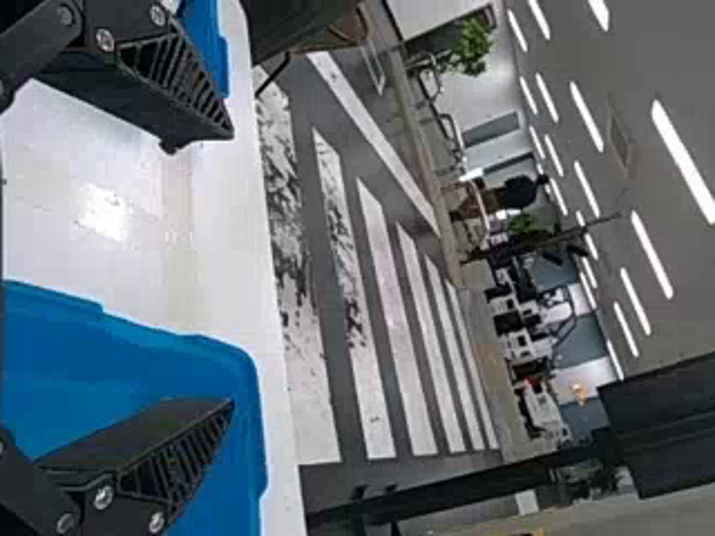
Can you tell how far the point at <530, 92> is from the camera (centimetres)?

693 centimeters

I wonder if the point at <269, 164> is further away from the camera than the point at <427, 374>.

No

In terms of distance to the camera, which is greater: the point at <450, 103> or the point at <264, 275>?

The point at <450, 103>

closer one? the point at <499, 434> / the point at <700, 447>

The point at <700, 447>

